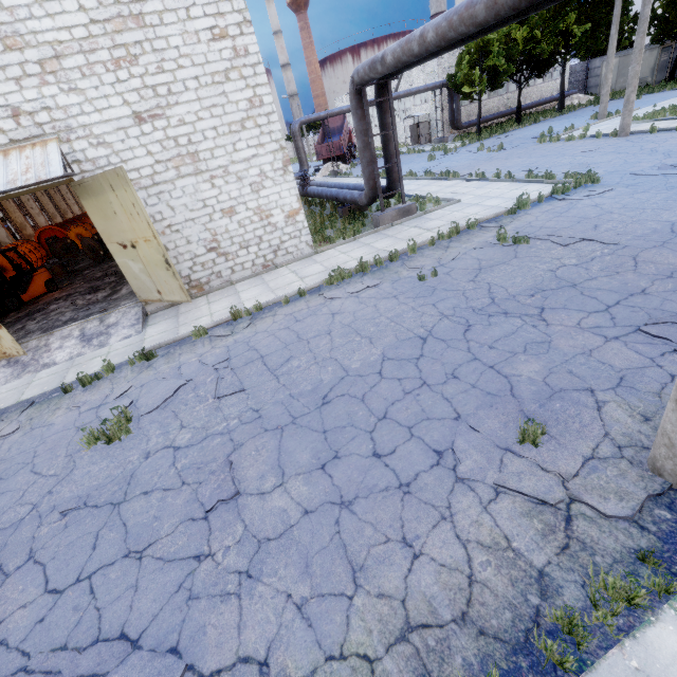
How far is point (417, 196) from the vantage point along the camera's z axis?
16.0 metres

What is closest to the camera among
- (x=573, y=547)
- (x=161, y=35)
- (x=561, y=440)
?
(x=573, y=547)

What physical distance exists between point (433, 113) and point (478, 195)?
28.8 m

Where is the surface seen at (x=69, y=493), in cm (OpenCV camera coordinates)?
(-419, 241, 527)

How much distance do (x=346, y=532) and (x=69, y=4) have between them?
522 inches

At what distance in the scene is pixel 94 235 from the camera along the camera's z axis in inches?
790

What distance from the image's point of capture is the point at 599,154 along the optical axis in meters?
15.7

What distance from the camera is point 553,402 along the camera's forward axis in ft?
14.9

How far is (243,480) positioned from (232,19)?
1228 centimetres

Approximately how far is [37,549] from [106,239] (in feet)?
29.2

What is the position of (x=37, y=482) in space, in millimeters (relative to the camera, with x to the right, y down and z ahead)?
(-5084, 2439, 5719)

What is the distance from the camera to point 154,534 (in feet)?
14.3

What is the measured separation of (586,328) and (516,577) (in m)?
4.39

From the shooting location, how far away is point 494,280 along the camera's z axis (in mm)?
7922

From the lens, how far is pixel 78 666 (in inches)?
130

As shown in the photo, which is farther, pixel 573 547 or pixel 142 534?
pixel 142 534

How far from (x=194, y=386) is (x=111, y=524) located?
2814mm

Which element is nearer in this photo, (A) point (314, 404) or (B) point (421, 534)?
(B) point (421, 534)

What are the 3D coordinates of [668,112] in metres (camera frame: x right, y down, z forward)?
(20.06, -13.75, 20.61)

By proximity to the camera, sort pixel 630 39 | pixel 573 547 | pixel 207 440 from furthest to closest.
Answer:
pixel 630 39 → pixel 207 440 → pixel 573 547

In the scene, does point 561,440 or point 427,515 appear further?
point 561,440

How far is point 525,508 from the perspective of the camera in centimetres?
359

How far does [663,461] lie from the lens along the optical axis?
11.2ft
